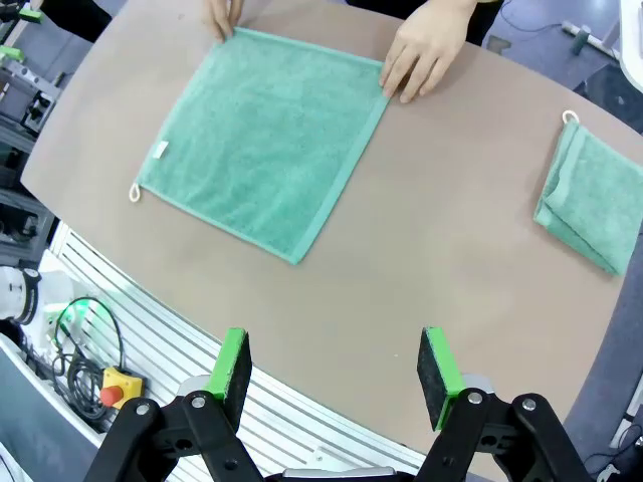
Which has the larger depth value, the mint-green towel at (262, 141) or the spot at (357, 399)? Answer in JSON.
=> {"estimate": "mint-green towel at (262, 141)"}
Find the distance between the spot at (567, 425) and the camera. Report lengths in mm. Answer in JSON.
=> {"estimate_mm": 1092}
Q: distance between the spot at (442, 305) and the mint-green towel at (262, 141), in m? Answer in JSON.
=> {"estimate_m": 0.349}
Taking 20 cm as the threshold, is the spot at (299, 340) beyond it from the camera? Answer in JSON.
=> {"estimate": true}
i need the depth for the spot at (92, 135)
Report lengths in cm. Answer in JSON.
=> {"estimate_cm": 62.3}
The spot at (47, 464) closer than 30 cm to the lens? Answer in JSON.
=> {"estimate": false}
